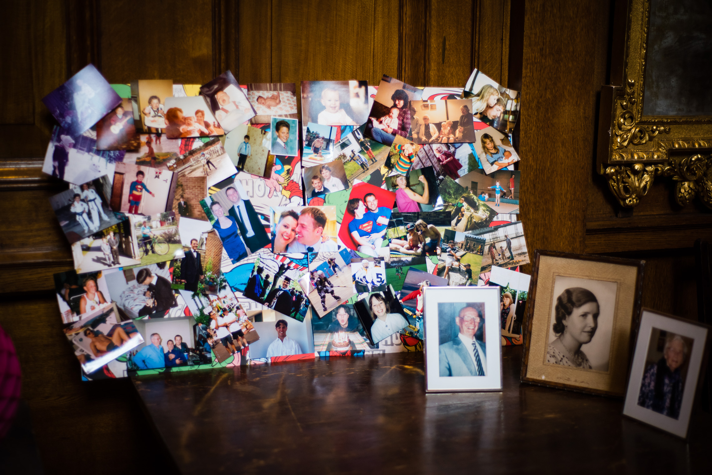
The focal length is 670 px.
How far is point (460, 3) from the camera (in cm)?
153.3
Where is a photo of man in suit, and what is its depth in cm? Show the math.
Pixel: (464, 348)
Endpoints: (460, 375), (470, 306)
Size in the image = √((470 - 460)² + (375 - 306)²) = 70 px
True size ≈ 14.3 cm
Distance = focal length × true size / size in the image = 670 × 14.3 / 70 = 136.9 cm
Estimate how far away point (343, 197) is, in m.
1.475
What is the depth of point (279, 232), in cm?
144.8
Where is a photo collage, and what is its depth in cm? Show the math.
Pixel: (278, 217)
Endpoints: (64, 232), (516, 200)
Size in the image = √((516 - 64)² + (232 - 200)²) = 453 px
True size ≈ 97.7 cm
Distance = focal length × true size / size in the image = 670 × 97.7 / 453 = 144.5 cm
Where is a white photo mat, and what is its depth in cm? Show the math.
Pixel: (640, 369)
Endpoints: (659, 428), (671, 318)
Size in the image = √((671 - 659)² + (428 - 318)²) = 111 px
True size ≈ 20.1 cm
Distance = focal length × true size / size in the image = 670 × 20.1 / 111 = 121.3 cm
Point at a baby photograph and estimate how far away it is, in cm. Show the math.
Pixel: (387, 112)
Endpoints: (380, 142), (402, 81)
Size in the image = √((402 - 380)² + (142 - 81)²) = 65 px
True size ≈ 14.3 cm
Distance = focal length × true size / size in the image = 670 × 14.3 / 65 = 147.4 cm
